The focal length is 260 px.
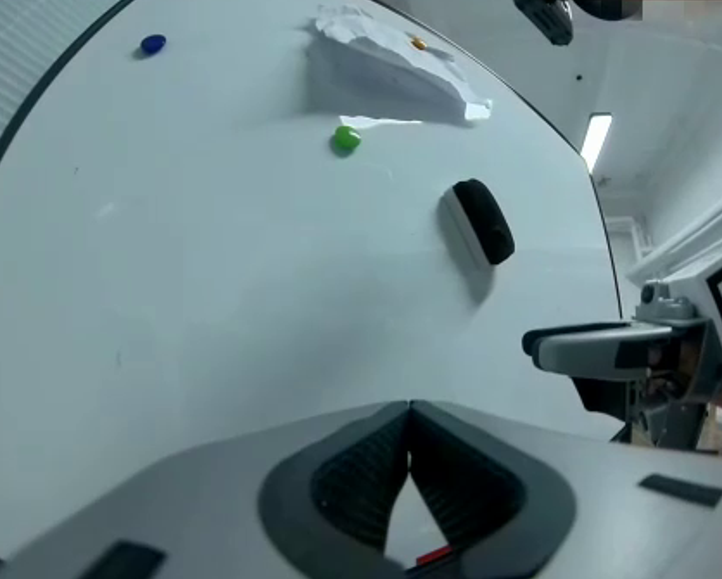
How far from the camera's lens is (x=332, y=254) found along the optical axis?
0.23 m

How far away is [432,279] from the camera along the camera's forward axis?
0.26 metres

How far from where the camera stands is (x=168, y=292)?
172mm

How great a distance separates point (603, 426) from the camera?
1.202 feet

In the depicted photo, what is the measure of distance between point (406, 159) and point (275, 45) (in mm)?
220

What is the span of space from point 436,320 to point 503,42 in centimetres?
276.5

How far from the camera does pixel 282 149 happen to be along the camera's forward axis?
0.23 meters

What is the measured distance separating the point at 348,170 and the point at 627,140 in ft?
12.55

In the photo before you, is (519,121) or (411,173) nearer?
(411,173)

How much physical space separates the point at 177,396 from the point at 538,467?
0.21m

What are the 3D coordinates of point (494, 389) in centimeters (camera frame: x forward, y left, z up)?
(26.5, -15.0, -11.8)

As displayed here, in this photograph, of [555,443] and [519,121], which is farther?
[519,121]

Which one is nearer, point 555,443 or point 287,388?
point 555,443

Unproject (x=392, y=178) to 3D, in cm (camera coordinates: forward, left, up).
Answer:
(26.6, -3.2, 12.0)

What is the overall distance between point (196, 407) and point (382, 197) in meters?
0.24

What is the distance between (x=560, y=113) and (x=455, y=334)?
3277mm

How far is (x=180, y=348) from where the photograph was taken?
169mm

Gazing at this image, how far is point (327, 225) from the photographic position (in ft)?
0.75

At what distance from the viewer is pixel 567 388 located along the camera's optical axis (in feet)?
1.07

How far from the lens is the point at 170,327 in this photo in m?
0.17

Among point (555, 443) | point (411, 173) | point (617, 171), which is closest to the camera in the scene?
point (555, 443)

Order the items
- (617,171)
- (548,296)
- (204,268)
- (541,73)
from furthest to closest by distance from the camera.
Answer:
(617,171) → (541,73) → (548,296) → (204,268)

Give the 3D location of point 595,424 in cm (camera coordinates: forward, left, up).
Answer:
(35.1, -43.7, -27.4)
